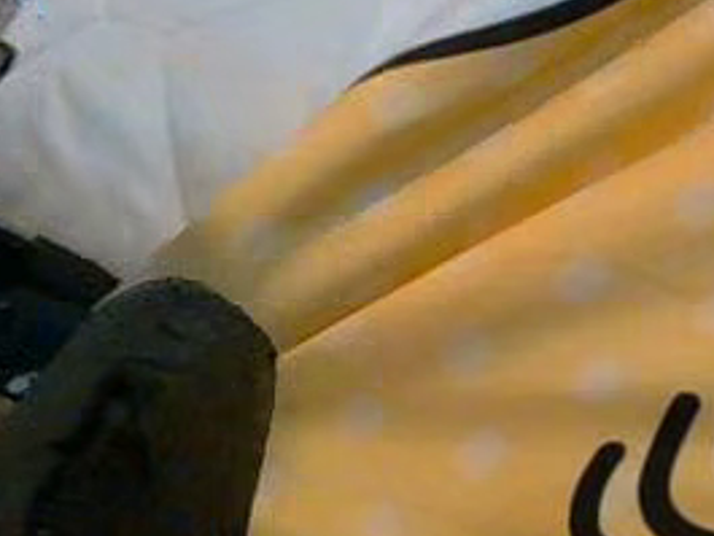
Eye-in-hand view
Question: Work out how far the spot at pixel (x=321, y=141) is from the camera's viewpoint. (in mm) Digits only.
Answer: 266

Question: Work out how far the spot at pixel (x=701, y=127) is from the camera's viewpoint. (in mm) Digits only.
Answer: 251

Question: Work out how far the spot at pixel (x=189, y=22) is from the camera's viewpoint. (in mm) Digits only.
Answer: 363

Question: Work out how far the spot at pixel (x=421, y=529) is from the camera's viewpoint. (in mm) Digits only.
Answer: 243

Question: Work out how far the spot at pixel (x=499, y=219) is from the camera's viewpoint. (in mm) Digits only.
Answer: 257

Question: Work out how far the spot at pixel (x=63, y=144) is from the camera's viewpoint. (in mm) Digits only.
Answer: 382

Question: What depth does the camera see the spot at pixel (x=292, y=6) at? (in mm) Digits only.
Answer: 344

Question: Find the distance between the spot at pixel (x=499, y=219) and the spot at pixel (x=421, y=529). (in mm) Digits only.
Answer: 73

